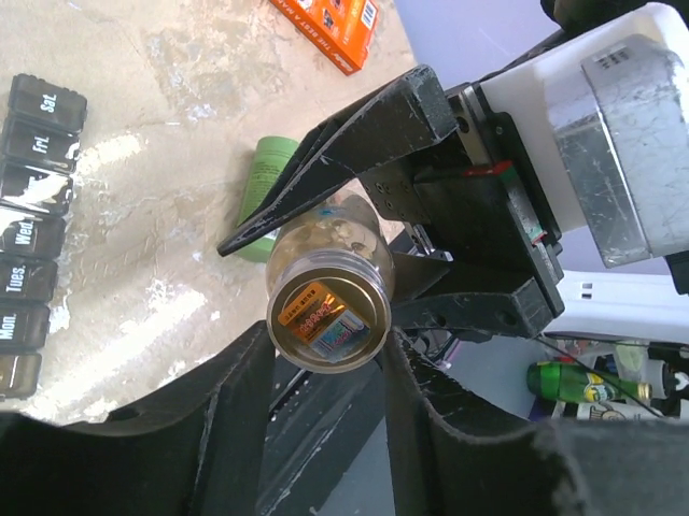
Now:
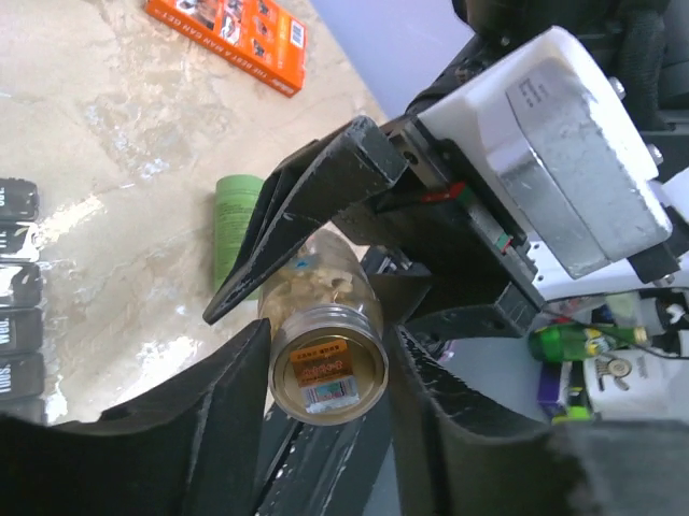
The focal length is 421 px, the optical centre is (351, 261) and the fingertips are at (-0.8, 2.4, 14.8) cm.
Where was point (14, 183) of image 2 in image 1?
[67, 93]
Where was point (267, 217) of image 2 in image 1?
[303, 162]
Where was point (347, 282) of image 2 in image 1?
[367, 249]
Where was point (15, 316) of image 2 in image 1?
[40, 222]
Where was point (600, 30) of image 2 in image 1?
out of view
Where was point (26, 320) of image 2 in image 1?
[49, 228]
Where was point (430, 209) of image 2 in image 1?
[468, 184]
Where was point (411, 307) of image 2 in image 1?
[425, 285]
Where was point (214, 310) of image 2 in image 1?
[230, 242]
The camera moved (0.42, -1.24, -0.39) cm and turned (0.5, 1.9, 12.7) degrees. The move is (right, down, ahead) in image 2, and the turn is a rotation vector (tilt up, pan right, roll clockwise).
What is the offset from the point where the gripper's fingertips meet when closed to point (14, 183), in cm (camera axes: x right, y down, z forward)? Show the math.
Same point in image 1: (67, 93)
Lens distortion: small
Without the rotation = (67, 93) rotated by (-0.5, -1.9, -12.7) degrees = (17, 163)
Shift in y = 163 - 183 = -20 px
Pixels from centre = 163 - 261 = -98 px
Depth = (focal length * move down - pixels from centre * move ahead) / shift = (421 * (-1.24) - (-98) * (-0.39)) / (-20) = (-522.04 - 38.22) / (-20) = -560.26 / (-20) = 28.0 cm
Right of the camera ~ -22.7 cm
Down from the camera ~ -5.3 cm
Offset = (right, down, depth) - fingertips = (-22.7, -5.3, 28.0) - (-0.8, 2.4, 14.8) = (-21.9, -7.7, 13.2) cm
Between the fingers? no
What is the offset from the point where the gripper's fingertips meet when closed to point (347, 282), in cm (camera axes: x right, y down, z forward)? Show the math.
Same point in image 1: (367, 249)
Lens distortion: small
Without the rotation = (367, 249) rotated by (-0.5, -1.9, -12.7) degrees = (351, 251)
Shift in y = 251 - 282 = -31 px
Pixels from centre = 251 - 261 = -10 px
Depth = (focal length * move down - pixels from centre * move ahead) / shift = (421 * (-1.24) - (-10) * (-0.39)) / (-31) = (-522.04 - 3.9) / (-31) = -525.94 / (-31) = 17.0 cm
Right of the camera = (x - centre x) * depth / focal length = (347 - 351) * 17.0 / 421 = -0.2 cm
Down from the camera = (y - centre y) * depth / focal length = (282 - 261) * 17.0 / 421 = 0.8 cm
Offset = (right, down, depth) - fingertips = (-0.2, 0.8, 17.0) - (-0.8, 2.4, 14.8) = (0.6, -1.6, 2.2) cm
Between the fingers? no
